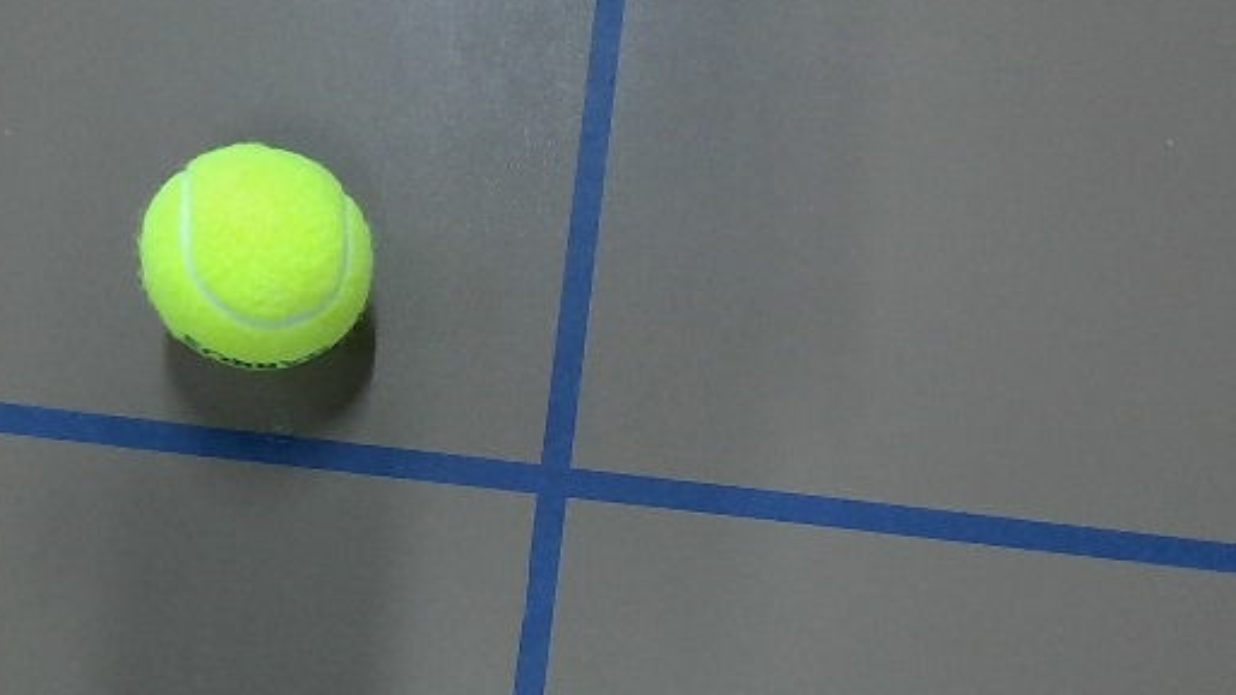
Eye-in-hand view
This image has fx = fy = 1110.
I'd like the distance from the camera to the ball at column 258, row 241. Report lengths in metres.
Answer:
0.313
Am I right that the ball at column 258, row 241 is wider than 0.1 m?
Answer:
no
